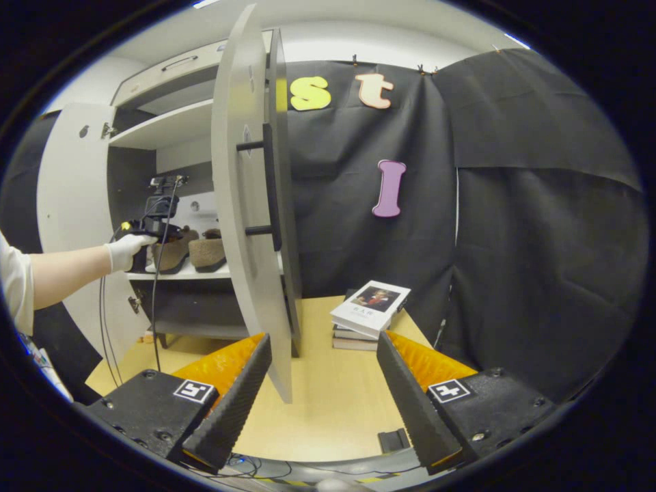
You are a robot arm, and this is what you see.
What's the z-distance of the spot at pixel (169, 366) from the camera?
Depth: 44.0 cm.

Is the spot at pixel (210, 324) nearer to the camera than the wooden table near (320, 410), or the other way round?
The closer one is the wooden table near (320, 410).

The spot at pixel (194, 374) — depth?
It's about 7.5 cm away.

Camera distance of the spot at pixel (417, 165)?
Depth: 90.1 cm.

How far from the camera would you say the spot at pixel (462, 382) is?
It's about 6.3 cm away.

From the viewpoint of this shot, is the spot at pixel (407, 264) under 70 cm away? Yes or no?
no

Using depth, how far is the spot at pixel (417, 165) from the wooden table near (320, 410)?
It's about 110.1 cm.

